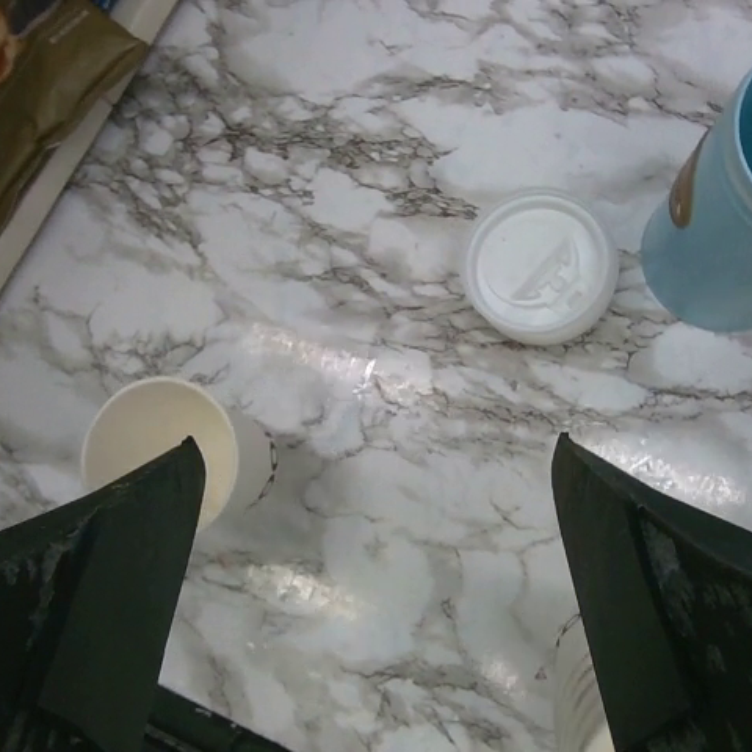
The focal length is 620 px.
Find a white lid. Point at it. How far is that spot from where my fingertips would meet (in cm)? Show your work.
Where the fingertips would meet: at (375, 461), depth ≈ 14.9 cm
White lid: at (541, 273), depth ≈ 38.6 cm
Ahead = object depth - fingertip depth = 38.6 - 14.9 = 23.7 cm
Right of the fingertips ≈ 9.4 cm
Down from the fingertips ≈ -8.6 cm
Straight-line distance = √(ahead² + right² + down²) = √(23.7² + 9.4² + (-8.6)²) = 26.9 cm
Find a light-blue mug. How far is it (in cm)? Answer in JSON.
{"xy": [732, 259], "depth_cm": 30.5}
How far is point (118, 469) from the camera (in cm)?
34.1
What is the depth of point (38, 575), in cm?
8.3
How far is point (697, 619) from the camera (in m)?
0.078
